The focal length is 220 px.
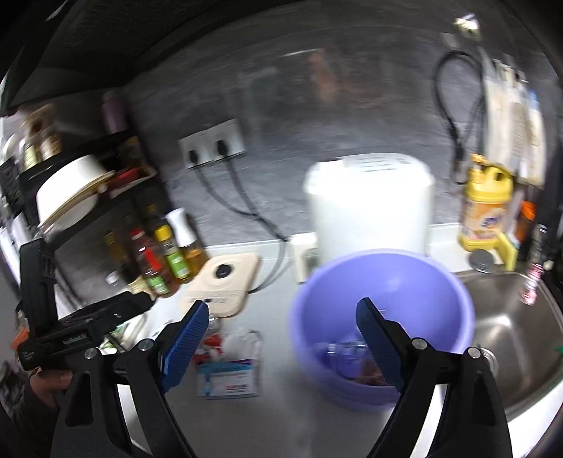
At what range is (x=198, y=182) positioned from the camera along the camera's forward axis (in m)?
0.56

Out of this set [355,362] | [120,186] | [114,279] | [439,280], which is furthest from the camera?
[114,279]

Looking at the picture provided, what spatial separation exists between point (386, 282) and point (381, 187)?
13.0 cm

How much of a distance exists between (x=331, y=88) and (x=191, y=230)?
52.8 cm

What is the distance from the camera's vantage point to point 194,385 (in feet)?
1.02

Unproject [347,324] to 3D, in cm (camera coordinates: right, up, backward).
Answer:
(10.1, -12.7, -30.3)

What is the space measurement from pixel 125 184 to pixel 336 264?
1.698 feet

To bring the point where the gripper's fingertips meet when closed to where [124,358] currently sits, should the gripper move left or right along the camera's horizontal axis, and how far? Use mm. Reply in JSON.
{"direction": "left", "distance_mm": 63}

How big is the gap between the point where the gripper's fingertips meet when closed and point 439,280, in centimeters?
20.3

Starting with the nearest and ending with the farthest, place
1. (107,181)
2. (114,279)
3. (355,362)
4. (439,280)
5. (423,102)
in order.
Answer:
(439,280) → (355,362) → (423,102) → (107,181) → (114,279)

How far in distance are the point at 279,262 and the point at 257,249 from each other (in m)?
0.08

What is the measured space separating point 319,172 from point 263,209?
26.0 centimetres

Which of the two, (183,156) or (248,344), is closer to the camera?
(248,344)

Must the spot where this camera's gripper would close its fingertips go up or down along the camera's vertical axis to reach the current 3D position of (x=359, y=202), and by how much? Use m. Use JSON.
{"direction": "up", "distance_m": 0.086}

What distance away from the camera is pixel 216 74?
386 mm

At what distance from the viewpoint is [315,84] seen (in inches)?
14.58

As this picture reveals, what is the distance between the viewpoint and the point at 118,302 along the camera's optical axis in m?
0.14

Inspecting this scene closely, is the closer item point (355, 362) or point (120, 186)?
point (355, 362)

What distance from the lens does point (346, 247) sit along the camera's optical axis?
300mm

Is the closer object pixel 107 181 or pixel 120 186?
pixel 107 181

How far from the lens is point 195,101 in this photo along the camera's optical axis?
43.1 centimetres

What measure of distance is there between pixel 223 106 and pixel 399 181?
42.5 centimetres

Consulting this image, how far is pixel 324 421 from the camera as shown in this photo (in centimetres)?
22.4

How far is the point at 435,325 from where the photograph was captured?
0.21 meters

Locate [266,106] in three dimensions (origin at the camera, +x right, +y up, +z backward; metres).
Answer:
(-0.035, 0.303, -0.418)

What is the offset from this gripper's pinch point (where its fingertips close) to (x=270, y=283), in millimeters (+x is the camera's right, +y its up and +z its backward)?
(-29, -69, -401)

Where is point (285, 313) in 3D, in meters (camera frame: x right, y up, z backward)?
(0.007, -0.150, -0.435)
